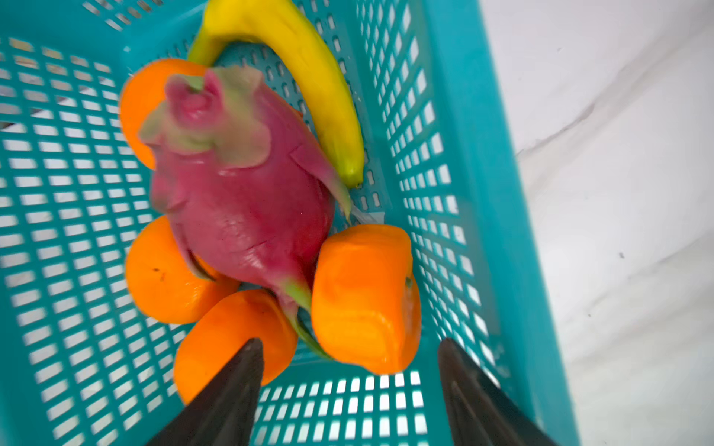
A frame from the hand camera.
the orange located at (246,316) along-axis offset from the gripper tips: 4.5 cm.
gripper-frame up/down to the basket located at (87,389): Down: 7.8 cm.
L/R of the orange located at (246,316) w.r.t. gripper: Left.
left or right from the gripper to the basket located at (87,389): Left.
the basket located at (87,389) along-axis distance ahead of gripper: 3.3 cm.
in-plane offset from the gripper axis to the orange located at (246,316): Left: 5.8 cm, down: 3.2 cm.
